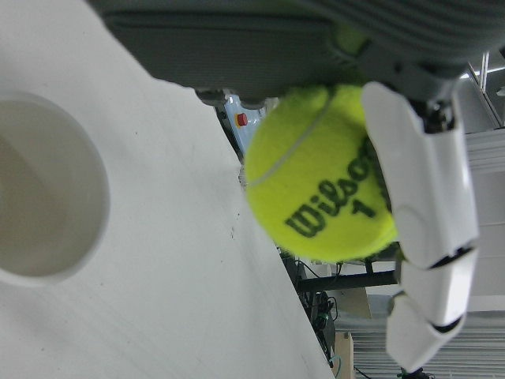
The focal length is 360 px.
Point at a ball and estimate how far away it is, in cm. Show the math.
Pixel: (316, 197)
Endpoints: (291, 91), (333, 262)
Size in pixels = √((333 − 291)² + (262 − 91)²) = 176 px
Physical size ≈ 5.0 cm
Depth = focal length × physical size ÷ size in pixels = 360 × 5.0 ÷ 176 = 10.2 cm
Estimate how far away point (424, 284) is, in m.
0.088
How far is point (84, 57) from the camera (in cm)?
33.1
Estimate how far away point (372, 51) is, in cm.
7.1
